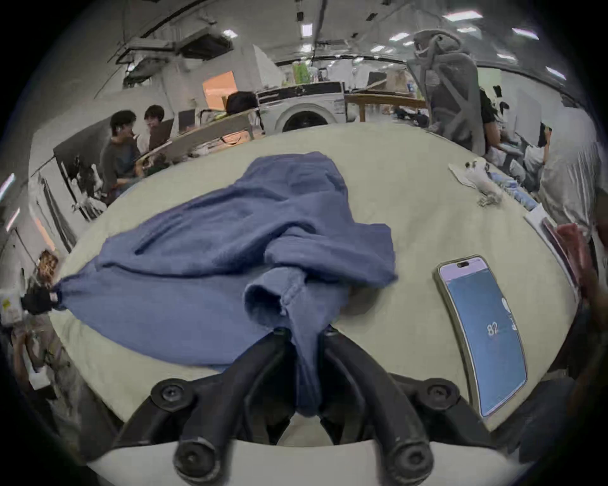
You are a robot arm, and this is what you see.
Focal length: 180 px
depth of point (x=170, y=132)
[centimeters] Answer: ~102.2 centimetres.
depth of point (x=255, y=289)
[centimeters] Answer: ~11.7 centimetres.
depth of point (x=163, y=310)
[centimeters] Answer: ~14.1 centimetres.
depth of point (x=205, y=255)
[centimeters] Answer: ~18.2 centimetres.
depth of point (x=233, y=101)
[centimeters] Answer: ~90.9 centimetres.
